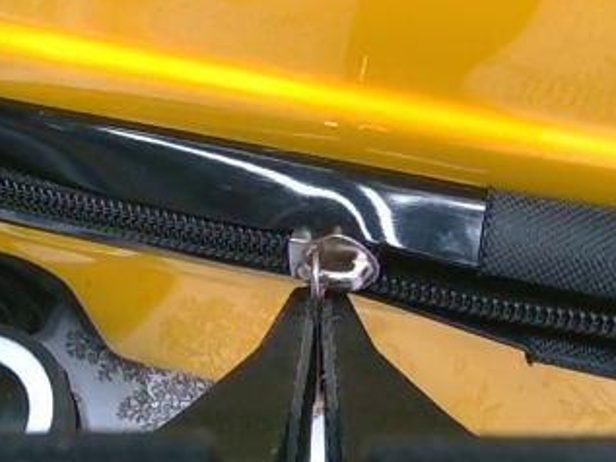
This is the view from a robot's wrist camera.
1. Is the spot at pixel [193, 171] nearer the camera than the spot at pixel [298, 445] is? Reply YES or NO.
NO
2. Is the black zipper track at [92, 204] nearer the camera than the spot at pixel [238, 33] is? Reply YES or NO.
NO
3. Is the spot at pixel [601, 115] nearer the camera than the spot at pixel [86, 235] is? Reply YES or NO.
YES
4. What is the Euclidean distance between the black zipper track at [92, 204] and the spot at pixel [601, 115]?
~0.087 meters
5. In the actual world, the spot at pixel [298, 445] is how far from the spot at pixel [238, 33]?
~0.065 meters
